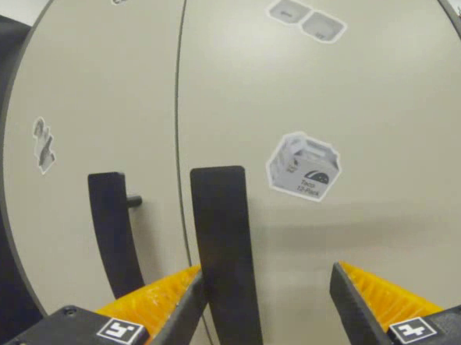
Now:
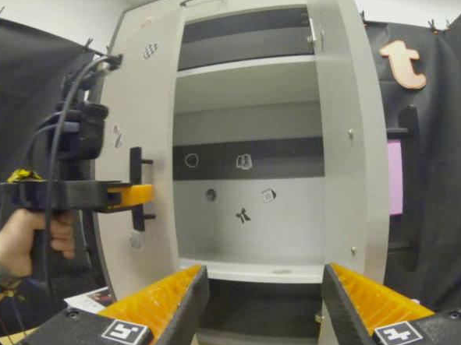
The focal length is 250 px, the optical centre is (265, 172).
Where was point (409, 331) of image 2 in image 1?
on the gripper
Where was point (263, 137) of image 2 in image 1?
hidden
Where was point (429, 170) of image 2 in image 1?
hidden
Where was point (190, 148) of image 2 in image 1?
hidden
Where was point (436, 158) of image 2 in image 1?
out of view
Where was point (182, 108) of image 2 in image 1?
hidden
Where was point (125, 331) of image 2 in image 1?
on the gripper
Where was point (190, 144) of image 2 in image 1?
hidden
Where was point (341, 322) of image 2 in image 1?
on the gripper
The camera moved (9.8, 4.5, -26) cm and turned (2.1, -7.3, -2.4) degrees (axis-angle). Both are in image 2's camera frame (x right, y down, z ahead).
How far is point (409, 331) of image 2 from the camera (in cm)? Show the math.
Same point in image 1: it moves with the camera, so can't triangulate
Depth ≈ 6.0 cm
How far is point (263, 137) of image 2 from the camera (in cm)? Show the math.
Same point in image 1: hidden, so can't triangulate
Depth ≈ 69.3 cm
